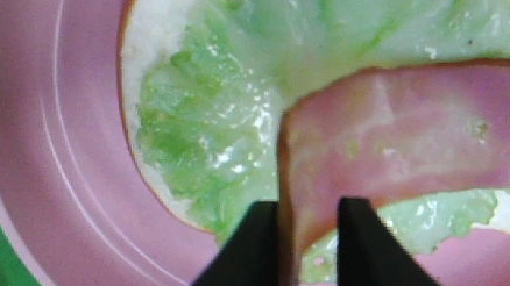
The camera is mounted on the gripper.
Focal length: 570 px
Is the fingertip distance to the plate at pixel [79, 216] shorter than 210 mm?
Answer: yes
